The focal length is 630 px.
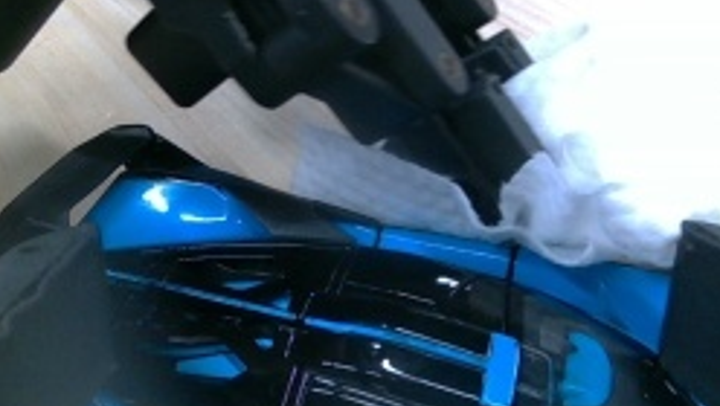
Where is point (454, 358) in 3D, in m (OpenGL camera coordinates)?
(0.013, -0.021, -0.087)

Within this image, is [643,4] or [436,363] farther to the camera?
[643,4]

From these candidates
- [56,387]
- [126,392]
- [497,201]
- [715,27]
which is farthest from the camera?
[715,27]

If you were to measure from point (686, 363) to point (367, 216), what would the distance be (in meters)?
0.06

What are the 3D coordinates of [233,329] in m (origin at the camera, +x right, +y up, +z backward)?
(-0.019, -0.019, -0.095)

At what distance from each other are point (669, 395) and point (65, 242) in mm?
88

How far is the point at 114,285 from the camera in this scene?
0.342 feet

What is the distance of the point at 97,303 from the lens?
0.267ft

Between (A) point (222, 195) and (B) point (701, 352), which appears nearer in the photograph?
(B) point (701, 352)

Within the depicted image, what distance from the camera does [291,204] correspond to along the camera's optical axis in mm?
117

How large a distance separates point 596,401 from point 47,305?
0.08 meters

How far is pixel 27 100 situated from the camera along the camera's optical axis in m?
0.18

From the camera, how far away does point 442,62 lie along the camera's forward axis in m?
0.10

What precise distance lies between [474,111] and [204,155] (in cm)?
8.4

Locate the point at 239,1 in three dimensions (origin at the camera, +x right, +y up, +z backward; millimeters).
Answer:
(-17, 28, -86)

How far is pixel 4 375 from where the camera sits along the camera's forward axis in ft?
0.20

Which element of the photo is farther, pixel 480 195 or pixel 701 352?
pixel 480 195

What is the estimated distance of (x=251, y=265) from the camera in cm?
10.4

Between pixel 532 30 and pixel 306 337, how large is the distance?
14.1 centimetres

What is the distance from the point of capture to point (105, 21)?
0.21 meters

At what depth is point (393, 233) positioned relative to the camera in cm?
11.6

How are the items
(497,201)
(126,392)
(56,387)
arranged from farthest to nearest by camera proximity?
(497,201) → (126,392) → (56,387)

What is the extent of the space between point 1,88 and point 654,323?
187 millimetres
